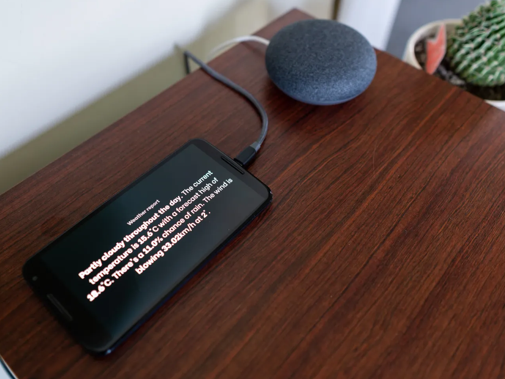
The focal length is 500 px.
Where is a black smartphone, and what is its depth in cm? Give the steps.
Location: (144, 244)
Opposite edges: (55, 313), (242, 168)
Size in the image = √((242 − 55)² + (313 − 168)²) = 237 px
True size ≈ 14.8 cm
Depth = focal length × true size / size in the image = 500 × 14.8 / 237 = 31.2 cm
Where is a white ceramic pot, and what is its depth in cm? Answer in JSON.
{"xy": [503, 105], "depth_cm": 47.8}
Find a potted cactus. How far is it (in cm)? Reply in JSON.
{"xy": [488, 54], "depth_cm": 48.1}
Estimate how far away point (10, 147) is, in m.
0.374
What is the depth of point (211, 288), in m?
0.305
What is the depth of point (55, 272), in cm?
29.9
